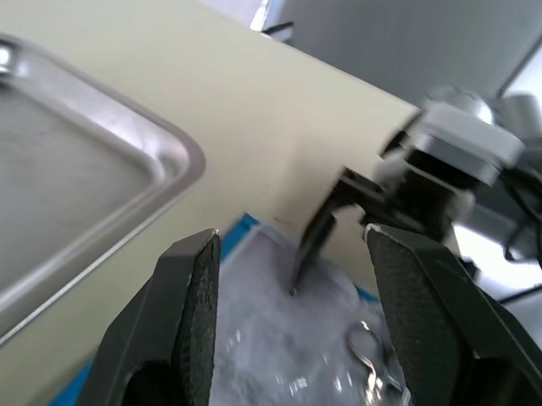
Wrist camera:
the spot at pixel (x=421, y=384) camera range (centimeters) ... 7.2
the spot at pixel (x=283, y=220) depth estimate (centimeters) ... 28.2
straight-line distance the spot at pixel (x=0, y=328) to the spot at pixel (x=421, y=384) (centimeters) ... 16.4
farther-by the spot at pixel (x=0, y=328) vs the spot at pixel (x=402, y=262) (centimeters) ... 7.4
the spot at pixel (x=492, y=146) observed depth (centimeters) ... 18.1
camera range to the spot at pixel (x=33, y=124) (centimeters) ... 26.7
